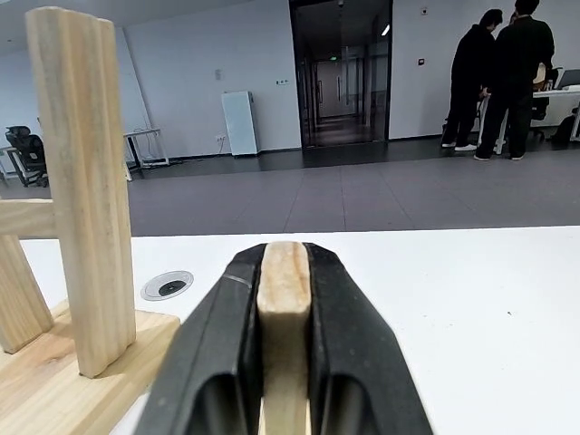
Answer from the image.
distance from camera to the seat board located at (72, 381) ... 17.1 centimetres
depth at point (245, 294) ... 6.5 centimetres
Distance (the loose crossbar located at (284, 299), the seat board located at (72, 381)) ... 18.9 centimetres
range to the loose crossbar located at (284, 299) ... 6.4 centimetres
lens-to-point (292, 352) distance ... 6.5 centimetres
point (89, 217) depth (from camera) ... 14.8 centimetres
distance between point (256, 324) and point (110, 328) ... 16.3 centimetres
